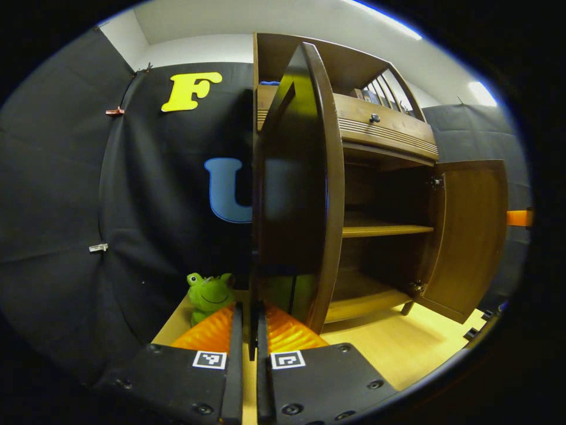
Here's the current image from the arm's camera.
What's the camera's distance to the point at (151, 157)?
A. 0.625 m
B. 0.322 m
A
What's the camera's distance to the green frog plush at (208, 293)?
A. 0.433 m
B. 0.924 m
A
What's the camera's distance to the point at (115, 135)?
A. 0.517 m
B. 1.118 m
A
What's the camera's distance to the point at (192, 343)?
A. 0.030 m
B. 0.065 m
B
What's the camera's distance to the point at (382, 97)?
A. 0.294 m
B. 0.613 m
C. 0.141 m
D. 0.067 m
B
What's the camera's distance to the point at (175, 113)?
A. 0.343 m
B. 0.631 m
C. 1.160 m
B
